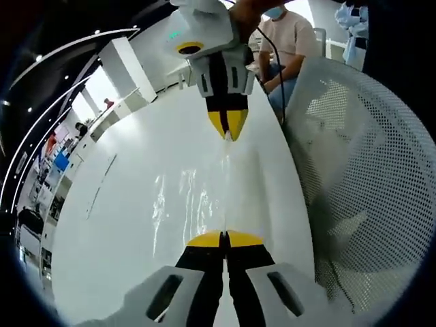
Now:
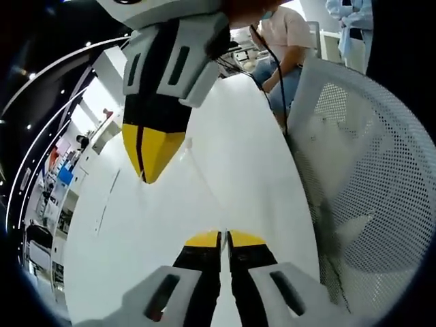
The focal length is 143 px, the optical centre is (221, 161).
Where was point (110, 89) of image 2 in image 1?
[113, 79]
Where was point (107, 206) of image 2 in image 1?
[101, 187]
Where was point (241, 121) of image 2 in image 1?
hidden
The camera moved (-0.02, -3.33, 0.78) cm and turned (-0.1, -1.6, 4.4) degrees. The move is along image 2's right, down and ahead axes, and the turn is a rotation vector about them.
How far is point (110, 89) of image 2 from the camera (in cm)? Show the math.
In image 1: (113, 79)
Lens distortion: too large to triangulate
Estimated depth: about 261.0 cm
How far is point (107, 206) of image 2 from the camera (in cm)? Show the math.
In image 1: (101, 187)
Lens distortion: too large to triangulate
Estimated depth: about 36.3 cm
